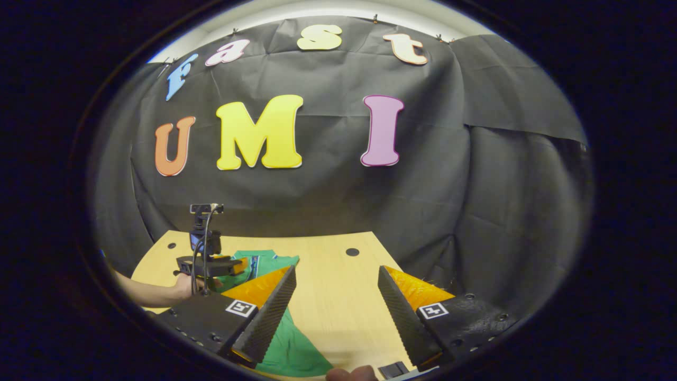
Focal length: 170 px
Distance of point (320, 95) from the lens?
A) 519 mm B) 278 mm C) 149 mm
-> A) 519 mm
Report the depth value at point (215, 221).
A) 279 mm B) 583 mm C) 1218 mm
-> B) 583 mm
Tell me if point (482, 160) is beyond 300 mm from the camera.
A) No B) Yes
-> B) Yes
